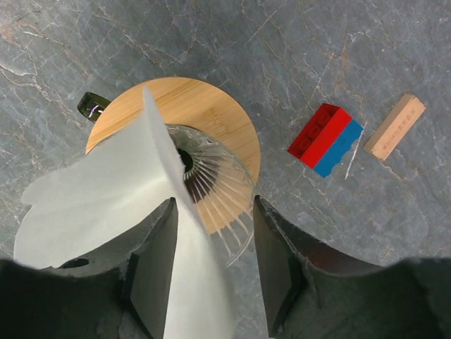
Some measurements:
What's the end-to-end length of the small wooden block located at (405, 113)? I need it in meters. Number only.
0.075
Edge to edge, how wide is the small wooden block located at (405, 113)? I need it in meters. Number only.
0.028
